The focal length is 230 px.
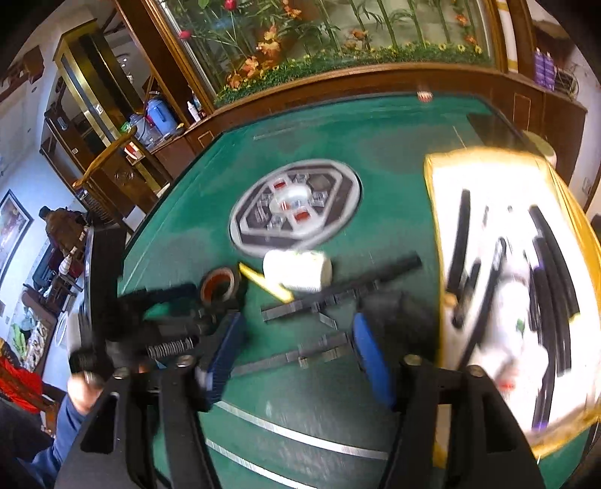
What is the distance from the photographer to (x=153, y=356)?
0.131 meters

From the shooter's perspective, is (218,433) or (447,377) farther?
(218,433)

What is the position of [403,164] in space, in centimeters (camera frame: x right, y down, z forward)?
(14.7, -12.5, 28.5)

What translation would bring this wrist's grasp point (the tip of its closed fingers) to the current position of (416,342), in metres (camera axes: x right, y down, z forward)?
(0.082, 0.028, 0.012)

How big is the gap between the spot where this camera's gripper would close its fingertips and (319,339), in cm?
7.0

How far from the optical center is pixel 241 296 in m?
0.236

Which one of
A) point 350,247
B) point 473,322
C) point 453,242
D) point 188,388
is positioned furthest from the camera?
point 350,247

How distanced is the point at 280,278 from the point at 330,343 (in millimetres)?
73

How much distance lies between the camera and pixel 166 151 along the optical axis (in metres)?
1.393

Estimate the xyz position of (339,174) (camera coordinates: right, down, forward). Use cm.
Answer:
(5.7, -11.2, 31.4)

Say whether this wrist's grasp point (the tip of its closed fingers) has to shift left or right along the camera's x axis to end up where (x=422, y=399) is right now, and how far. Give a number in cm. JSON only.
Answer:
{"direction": "right", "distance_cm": 3.7}

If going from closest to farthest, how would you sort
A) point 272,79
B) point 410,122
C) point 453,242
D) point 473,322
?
point 473,322 → point 453,242 → point 410,122 → point 272,79

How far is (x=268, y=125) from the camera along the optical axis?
22.55 inches

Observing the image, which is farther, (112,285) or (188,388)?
(112,285)

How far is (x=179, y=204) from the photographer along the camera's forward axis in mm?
456

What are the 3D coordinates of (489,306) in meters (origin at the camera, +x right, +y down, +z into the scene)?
(0.154, 0.043, 0.136)

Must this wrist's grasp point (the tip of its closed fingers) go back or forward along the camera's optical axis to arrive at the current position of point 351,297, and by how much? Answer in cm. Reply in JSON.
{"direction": "forward", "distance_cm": 7.1}

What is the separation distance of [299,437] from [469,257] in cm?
20.9

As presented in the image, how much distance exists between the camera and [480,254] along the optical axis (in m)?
0.164

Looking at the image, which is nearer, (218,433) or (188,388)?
(188,388)

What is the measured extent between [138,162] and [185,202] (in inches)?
70.44

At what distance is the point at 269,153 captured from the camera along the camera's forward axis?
442mm

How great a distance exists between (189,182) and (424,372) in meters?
0.591

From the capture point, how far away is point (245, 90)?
1129 mm

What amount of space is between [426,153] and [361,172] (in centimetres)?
11.1

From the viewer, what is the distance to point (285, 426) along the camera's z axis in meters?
0.147

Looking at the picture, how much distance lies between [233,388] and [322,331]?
10.0 centimetres
